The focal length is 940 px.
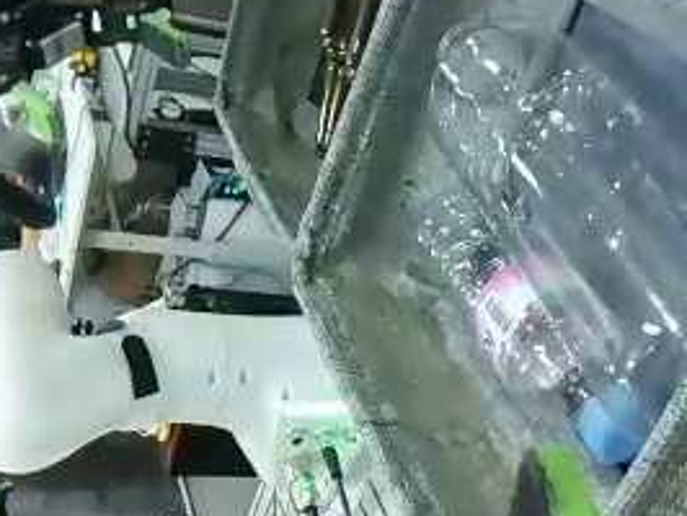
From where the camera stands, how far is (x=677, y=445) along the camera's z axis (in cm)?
24.2

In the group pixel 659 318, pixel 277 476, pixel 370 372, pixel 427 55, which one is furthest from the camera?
pixel 277 476

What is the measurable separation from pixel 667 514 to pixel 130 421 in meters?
0.67

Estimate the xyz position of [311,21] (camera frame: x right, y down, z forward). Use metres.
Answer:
(-0.023, -0.185, 0.719)

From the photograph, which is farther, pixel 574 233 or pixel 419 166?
pixel 419 166

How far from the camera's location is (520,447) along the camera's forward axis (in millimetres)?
411

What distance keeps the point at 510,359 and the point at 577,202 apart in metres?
0.09

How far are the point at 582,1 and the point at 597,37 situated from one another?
22 mm

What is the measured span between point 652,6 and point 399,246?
0.20 metres

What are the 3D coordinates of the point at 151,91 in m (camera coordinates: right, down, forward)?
(-0.457, -0.399, 2.187)

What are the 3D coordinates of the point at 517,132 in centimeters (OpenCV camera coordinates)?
(9.2, -6.5, 48.2)

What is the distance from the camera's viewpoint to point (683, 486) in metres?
0.25

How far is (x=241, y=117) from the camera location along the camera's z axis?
75.4 centimetres

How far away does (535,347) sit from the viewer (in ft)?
1.29

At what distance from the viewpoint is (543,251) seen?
1.532ft

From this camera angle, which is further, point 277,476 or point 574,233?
point 277,476

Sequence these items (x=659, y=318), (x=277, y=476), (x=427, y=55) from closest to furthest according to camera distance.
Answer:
1. (x=659, y=318)
2. (x=427, y=55)
3. (x=277, y=476)

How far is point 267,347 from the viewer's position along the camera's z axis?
2.901 ft

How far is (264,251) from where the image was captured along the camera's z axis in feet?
7.28

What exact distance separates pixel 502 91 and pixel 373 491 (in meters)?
0.52

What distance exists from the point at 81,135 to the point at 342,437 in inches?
64.99

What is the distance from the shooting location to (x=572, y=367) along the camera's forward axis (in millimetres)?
385
